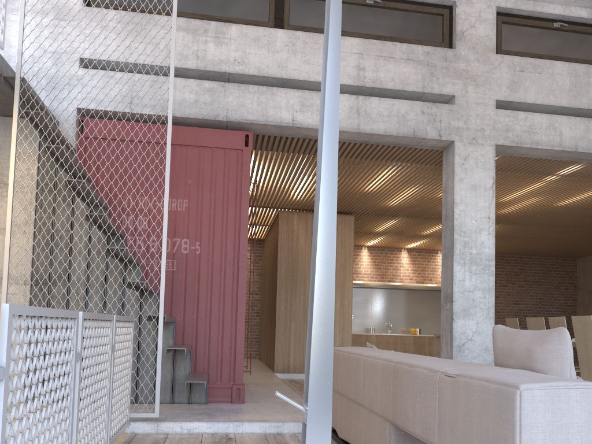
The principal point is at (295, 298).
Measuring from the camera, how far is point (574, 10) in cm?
643

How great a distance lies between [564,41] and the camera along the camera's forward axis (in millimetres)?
6504

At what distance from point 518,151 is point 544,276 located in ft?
31.6

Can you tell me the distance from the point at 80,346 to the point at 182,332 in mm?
2892

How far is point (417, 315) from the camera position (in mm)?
13723

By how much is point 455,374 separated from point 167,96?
477cm

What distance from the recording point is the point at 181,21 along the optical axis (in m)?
5.68

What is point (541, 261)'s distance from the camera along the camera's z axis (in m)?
14.8

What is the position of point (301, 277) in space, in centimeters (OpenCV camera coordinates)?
(11, -40, 969)

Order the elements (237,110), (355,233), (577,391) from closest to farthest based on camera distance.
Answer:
1. (577,391)
2. (237,110)
3. (355,233)

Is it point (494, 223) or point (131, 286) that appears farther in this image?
point (494, 223)

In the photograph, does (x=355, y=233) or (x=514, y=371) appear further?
(x=355, y=233)

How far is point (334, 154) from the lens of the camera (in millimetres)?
1880

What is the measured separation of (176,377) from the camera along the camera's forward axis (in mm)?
5465

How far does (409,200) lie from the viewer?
29.4 feet

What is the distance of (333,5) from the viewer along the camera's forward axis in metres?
1.91

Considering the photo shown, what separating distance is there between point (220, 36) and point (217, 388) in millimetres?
3963

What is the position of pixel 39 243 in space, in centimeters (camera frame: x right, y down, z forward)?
(-270, -58, 533)

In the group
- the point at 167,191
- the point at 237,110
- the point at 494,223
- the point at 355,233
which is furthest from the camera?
the point at 355,233

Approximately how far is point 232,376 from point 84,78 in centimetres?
362

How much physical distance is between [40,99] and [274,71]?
250 cm

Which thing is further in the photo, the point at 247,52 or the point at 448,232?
the point at 448,232

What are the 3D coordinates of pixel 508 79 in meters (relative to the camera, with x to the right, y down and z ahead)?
(2.61, -2.69, 6.24)
